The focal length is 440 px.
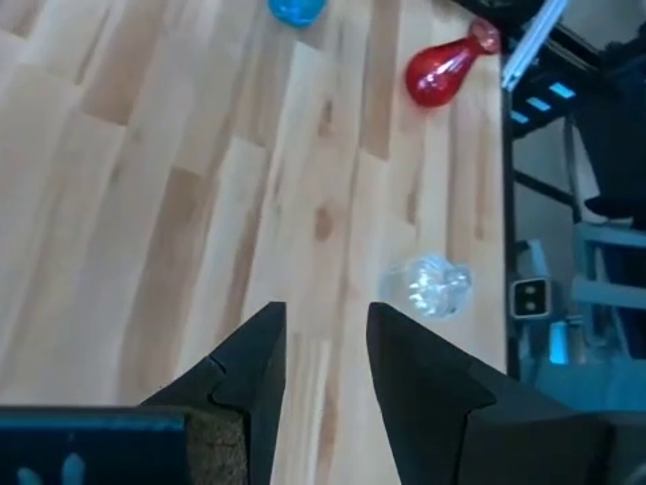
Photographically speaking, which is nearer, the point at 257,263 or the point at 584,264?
the point at 257,263

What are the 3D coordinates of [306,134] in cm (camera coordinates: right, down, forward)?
(-1.8, -11.1, 44.9)

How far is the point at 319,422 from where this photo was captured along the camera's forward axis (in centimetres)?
37.5

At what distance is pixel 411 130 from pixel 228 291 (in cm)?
30.3

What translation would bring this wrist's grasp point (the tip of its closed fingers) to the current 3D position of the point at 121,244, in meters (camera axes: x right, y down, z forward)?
(-0.160, -0.018, 0.221)

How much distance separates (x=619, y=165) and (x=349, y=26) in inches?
83.29

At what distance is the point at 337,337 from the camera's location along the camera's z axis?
40.5 cm

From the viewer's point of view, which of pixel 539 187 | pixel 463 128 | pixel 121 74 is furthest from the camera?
pixel 539 187

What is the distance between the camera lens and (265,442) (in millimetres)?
73

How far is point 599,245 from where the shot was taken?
1.40 metres

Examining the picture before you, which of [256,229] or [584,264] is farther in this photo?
[584,264]

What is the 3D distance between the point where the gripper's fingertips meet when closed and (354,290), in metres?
0.32

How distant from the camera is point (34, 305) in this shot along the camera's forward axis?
11.45 inches

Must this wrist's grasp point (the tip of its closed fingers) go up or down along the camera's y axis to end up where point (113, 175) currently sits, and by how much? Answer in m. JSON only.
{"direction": "up", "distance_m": 0.074}

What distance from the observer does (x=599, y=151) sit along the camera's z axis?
7.318 ft

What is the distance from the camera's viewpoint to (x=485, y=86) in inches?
24.74

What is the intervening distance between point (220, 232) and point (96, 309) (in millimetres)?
116

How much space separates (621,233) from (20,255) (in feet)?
4.89

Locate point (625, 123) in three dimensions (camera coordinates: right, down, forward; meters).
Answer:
(1.423, -0.563, 2.147)

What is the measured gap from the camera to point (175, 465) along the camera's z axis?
0.117 ft

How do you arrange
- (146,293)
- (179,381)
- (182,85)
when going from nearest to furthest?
(179,381)
(146,293)
(182,85)

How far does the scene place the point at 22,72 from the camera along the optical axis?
0.33m

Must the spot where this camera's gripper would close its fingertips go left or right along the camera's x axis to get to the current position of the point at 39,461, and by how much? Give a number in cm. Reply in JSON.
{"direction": "left", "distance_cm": 2.6}

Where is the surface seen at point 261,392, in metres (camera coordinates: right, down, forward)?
(-0.009, 0.022, 0.064)

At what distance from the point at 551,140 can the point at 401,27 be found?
6.876 feet

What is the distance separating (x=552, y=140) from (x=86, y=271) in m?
2.52
